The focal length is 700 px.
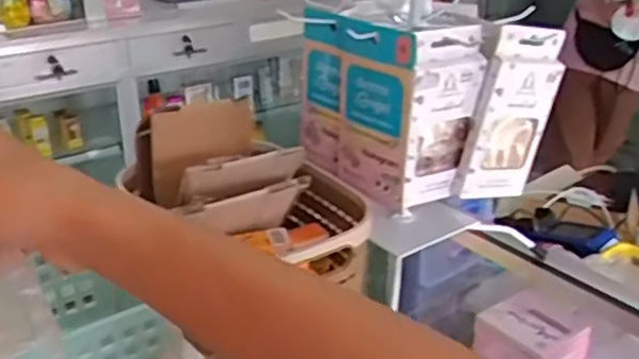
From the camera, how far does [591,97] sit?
235.4cm

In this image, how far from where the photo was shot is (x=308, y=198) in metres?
0.617

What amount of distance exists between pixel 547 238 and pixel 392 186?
24.73 inches

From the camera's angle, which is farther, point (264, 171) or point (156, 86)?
point (156, 86)

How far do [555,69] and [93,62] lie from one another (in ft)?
4.630

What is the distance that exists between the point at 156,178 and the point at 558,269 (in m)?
0.368

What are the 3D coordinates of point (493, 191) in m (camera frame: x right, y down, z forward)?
(0.143, 0.010, 0.581)

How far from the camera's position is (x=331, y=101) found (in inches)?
23.29

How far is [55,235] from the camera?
293 millimetres

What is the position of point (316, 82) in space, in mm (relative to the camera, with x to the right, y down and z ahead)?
(-2, -84, 606)

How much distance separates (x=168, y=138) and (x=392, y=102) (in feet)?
0.610

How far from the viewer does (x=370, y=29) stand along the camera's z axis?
1.778ft

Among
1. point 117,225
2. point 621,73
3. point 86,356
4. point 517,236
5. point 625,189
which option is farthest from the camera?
point 621,73

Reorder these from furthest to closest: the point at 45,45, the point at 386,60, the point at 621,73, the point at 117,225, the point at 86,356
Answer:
the point at 621,73
the point at 45,45
the point at 386,60
the point at 86,356
the point at 117,225

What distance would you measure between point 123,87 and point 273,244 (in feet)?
4.642

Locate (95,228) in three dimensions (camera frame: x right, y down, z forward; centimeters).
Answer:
(-9.3, 2.1, 28.9)

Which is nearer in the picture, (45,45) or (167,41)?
(45,45)

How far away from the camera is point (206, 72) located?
200.1 cm

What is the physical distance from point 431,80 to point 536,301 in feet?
0.883

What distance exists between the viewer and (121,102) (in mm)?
1859

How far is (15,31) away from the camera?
72.75 inches

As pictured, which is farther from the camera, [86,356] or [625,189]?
[625,189]

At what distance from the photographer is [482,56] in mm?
547
